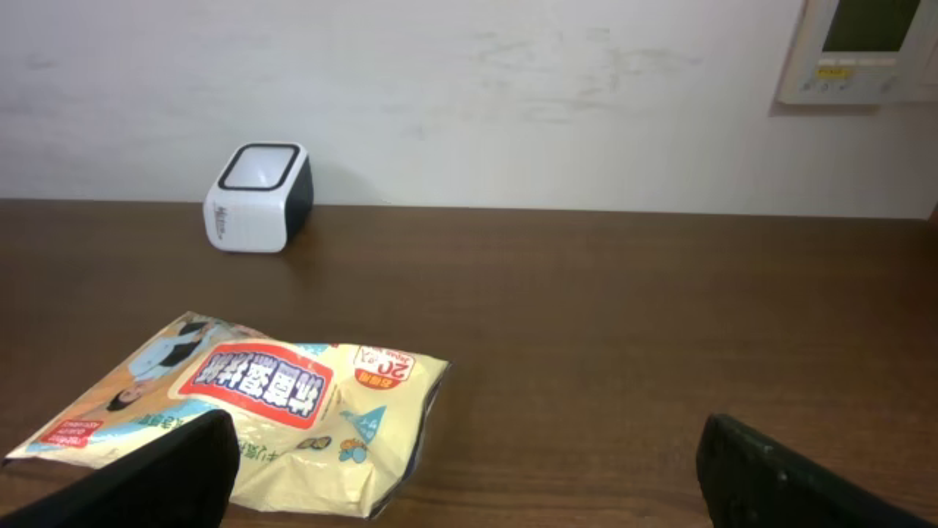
(1) if the hand moves 300 mm straight ahead, does it still fall short of the cream snack bag at (324, 402)
Solution: No
(2) Before grasping the cream snack bag at (324, 402), does the gripper need to go left?
Solution: Yes
